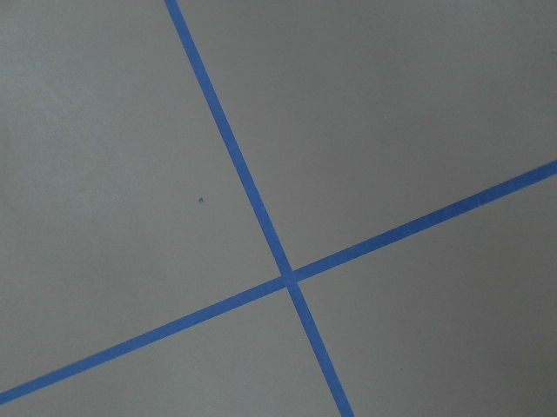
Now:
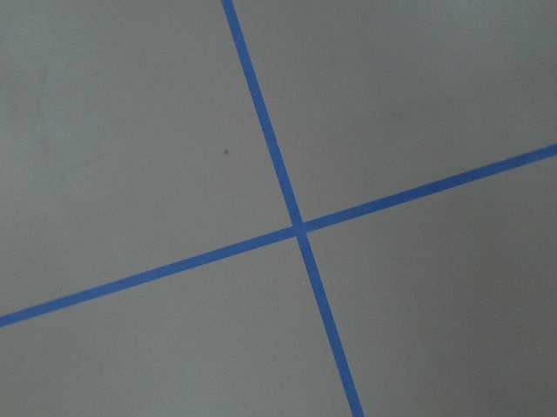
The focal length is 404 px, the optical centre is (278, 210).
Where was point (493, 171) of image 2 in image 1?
[509, 190]
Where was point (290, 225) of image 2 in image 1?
[278, 275]
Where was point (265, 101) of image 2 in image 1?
[237, 139]
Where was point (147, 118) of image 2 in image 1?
[114, 173]
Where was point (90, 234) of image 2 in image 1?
[71, 303]
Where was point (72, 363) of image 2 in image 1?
out of view
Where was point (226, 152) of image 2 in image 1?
[201, 201]
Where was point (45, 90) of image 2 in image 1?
[10, 156]
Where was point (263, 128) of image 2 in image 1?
[237, 169]
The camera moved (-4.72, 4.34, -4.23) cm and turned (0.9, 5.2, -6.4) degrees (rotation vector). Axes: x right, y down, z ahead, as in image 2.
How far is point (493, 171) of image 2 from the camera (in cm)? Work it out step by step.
Same point in image 1: (509, 190)
Lens distortion: small
Corrected for the turn = (509, 190) rotated by (-0.9, -5.2, 6.4) degrees = (463, 220)
Parallax in y = 220 − 171 = 49 px
Pixels from centre = 220 − 210 = 10 px
Depth = (focal length × move down − pixels from centre × move ahead) / parallax = (404 × 4.34 − 10 × (-4.23)) / 49 = (1753.36 − (-42.3)) / 49 = 1795.66 / 49 = 36.6 cm
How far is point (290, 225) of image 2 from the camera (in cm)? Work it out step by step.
Same point in image 1: (278, 275)
Lens distortion: small
Corrected for the turn = (278, 275) rotated by (-0.9, -5.2, 6.4) degrees = (234, 279)
Parallax in x = 234 − 290 = -56 px
Pixels from centre = 234 − 278 = -44 px
Depth = (focal length × move right − pixels from centre × move ahead) / parallax = (404 × (-4.72) − (-44) × (-4.23)) / (-56) = (-1906.88 − 186.12) / (-56) = -2093 / (-56) = 37.4 cm
